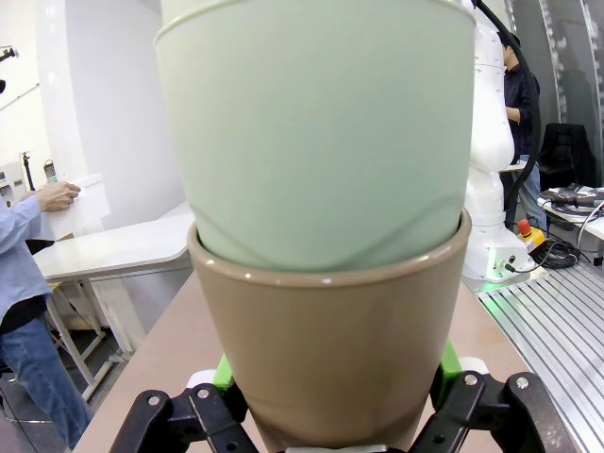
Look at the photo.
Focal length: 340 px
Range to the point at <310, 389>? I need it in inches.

Roughly 3.1 inches.

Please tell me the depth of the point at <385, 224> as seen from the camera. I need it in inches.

Roughly 2.6 inches.

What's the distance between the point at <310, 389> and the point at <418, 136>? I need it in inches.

Roughly 2.5 inches.

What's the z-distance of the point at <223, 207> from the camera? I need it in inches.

Roughly 2.7 inches.

